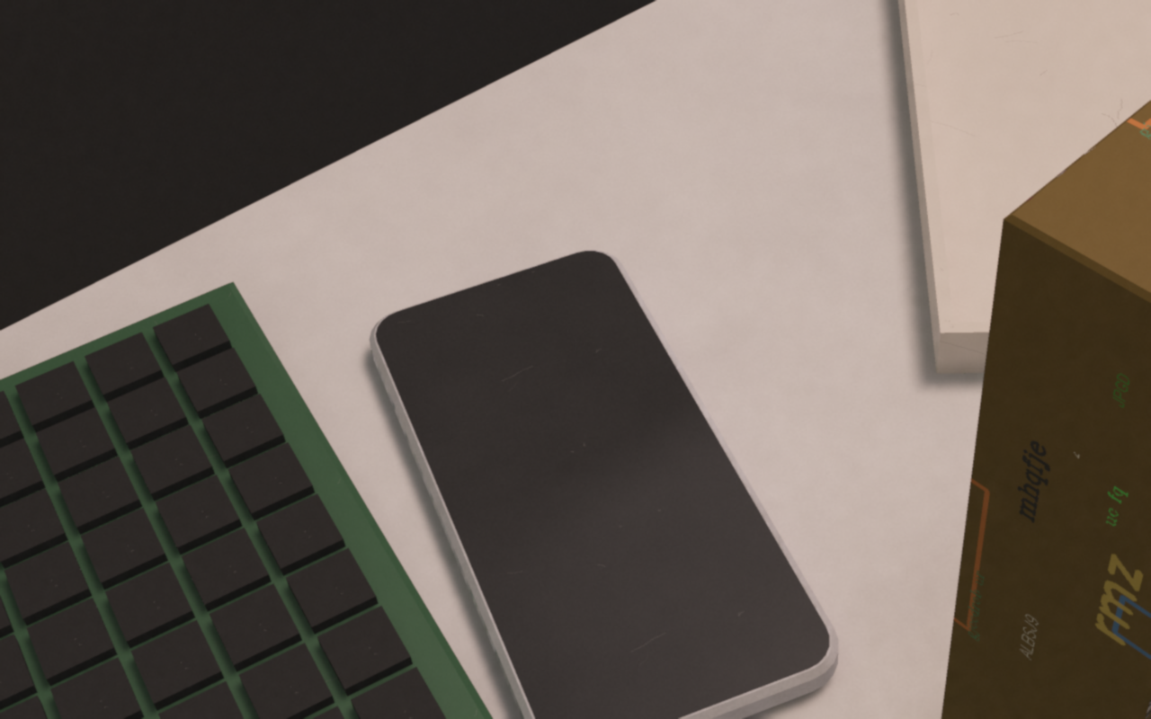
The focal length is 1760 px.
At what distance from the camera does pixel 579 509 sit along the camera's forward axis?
1.392 ft

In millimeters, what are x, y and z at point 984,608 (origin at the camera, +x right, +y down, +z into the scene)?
(70, 43, 302)

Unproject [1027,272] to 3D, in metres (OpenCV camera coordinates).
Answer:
(0.062, -0.012, 0.243)

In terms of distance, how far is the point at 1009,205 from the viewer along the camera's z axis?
48.9 centimetres

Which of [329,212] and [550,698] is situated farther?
[329,212]

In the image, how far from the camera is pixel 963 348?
17.58 inches

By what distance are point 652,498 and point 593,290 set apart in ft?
0.24

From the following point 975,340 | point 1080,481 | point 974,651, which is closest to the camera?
point 1080,481

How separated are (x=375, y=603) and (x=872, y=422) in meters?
0.13

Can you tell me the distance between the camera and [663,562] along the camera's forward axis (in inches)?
16.21

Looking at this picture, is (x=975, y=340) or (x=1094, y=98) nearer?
(x=975, y=340)

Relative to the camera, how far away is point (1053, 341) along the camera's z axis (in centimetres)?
24.7

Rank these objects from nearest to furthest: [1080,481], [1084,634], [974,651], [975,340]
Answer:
[1080,481] < [1084,634] < [974,651] < [975,340]

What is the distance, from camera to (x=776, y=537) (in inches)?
16.29

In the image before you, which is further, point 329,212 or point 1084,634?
point 329,212

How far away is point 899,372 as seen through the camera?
0.46 meters

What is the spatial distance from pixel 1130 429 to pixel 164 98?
47.7 cm

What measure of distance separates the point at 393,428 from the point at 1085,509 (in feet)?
0.76

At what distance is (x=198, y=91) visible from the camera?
656 millimetres

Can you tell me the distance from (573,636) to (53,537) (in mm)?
128

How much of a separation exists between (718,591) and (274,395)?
127mm

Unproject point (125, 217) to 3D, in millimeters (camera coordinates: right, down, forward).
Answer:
(-171, -54, 671)

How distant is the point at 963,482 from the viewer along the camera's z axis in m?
0.43
